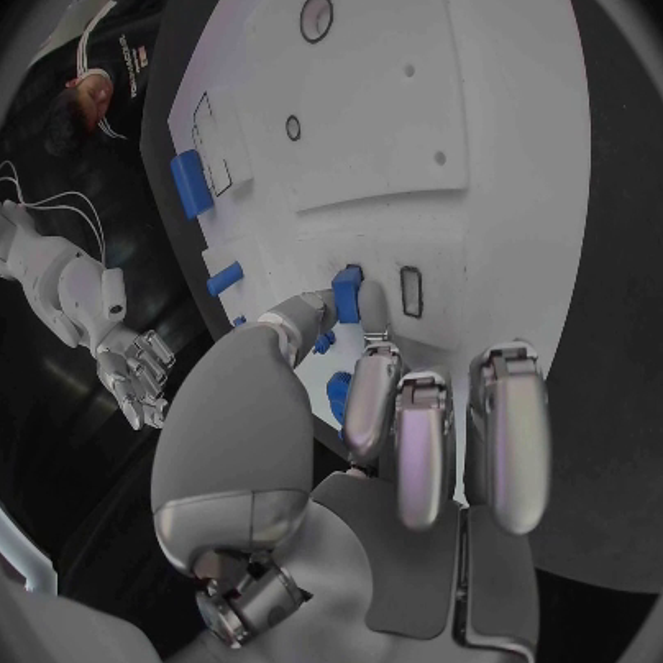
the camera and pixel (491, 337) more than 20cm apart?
No.

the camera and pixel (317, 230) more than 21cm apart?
No.

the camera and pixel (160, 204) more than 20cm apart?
Yes.

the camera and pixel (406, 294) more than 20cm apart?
No.

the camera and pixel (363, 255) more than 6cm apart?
Yes.

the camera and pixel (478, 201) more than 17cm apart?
No.

